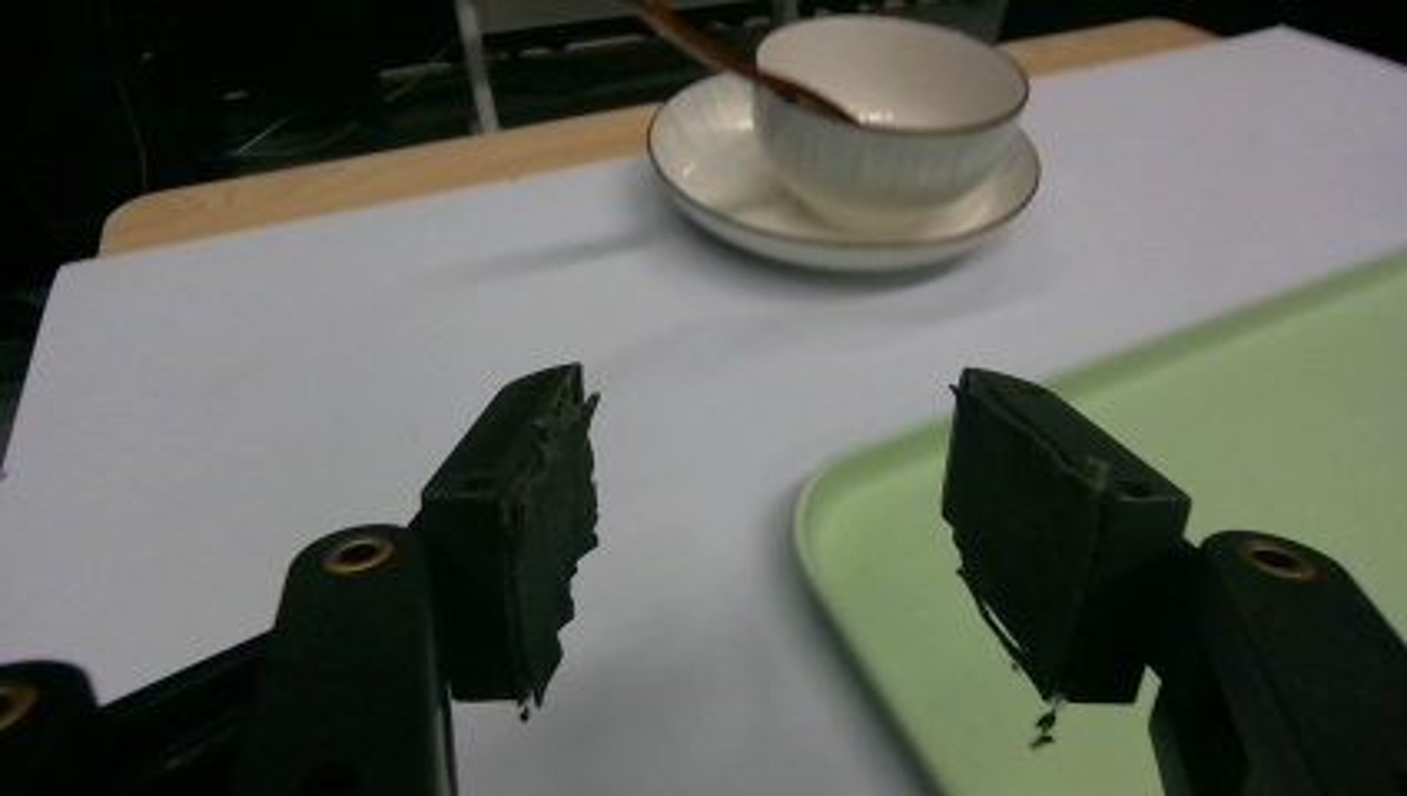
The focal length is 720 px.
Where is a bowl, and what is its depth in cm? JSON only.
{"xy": [930, 87], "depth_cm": 32.9}
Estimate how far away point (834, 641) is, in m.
0.198
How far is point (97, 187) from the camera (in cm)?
120.7
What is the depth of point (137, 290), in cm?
30.4
